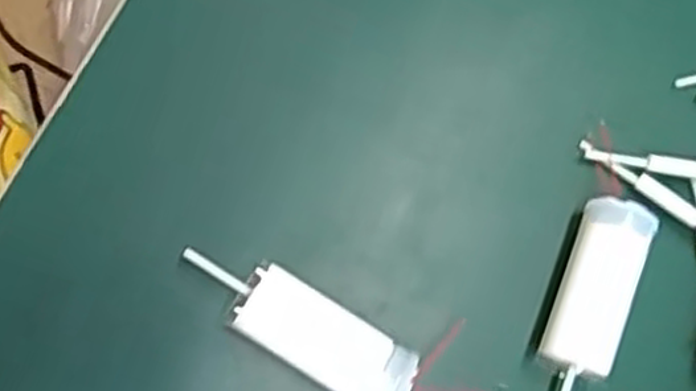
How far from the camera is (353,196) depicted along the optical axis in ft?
0.89

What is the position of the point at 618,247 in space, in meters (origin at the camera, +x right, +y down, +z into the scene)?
(0.077, 0.015, 0.259)

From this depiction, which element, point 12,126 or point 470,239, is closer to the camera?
point 470,239

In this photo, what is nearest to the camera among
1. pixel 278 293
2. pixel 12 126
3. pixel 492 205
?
pixel 278 293

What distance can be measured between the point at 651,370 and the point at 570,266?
42mm

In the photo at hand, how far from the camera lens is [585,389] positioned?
0.26 metres

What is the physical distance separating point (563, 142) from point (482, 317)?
6.2 centimetres

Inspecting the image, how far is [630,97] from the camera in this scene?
0.961 feet

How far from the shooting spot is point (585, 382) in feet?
0.87

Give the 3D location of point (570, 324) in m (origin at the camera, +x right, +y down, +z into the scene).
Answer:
(0.062, 0.036, 0.256)

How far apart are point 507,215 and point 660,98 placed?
0.07 m

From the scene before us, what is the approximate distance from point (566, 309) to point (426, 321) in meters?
0.04

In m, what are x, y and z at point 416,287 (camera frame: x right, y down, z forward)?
(0.020, 0.027, 0.267)

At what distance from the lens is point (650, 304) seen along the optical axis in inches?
10.85

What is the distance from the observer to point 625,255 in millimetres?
259

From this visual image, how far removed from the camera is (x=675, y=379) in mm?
270

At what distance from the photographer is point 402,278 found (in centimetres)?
26.7

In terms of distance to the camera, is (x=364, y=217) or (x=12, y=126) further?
(x=12, y=126)

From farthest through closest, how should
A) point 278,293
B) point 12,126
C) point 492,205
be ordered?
point 12,126 → point 492,205 → point 278,293

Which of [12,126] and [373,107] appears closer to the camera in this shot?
[373,107]

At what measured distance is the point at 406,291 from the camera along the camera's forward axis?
266 mm

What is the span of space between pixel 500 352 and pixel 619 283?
0.129ft

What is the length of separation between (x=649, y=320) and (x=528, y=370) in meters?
0.04
